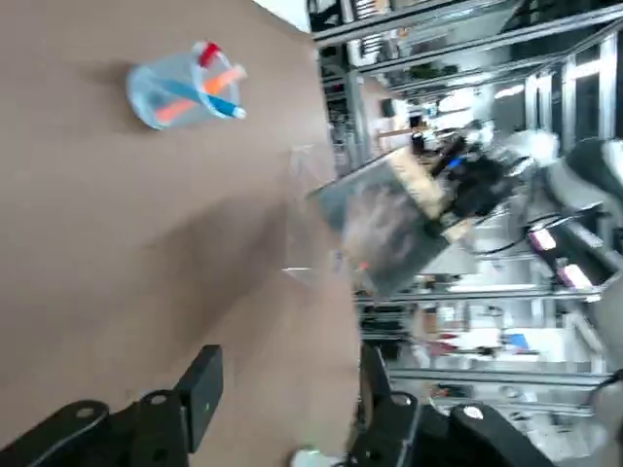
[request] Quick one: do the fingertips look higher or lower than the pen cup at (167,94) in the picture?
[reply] Lower.
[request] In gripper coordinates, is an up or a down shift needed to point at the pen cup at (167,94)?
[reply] Up.
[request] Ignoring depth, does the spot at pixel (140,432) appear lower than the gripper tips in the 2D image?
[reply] Yes.
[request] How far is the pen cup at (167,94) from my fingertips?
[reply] Approximately 42.1 cm.
